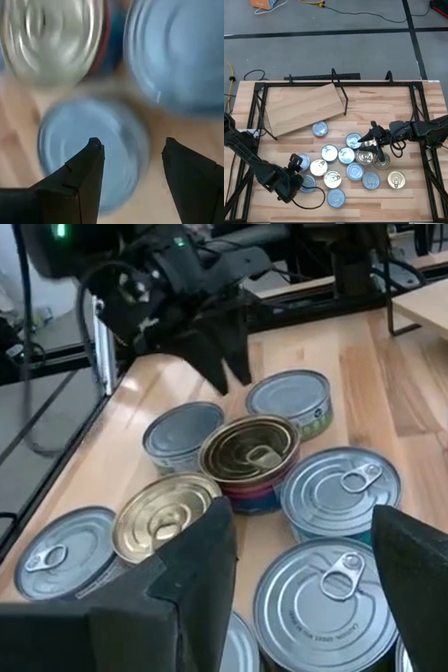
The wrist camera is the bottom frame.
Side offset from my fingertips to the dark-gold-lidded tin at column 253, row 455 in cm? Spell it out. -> two centimetres to the left
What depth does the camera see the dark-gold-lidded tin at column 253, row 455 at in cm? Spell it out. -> thirty-three centimetres
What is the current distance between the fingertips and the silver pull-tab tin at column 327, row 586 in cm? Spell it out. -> fourteen centimetres
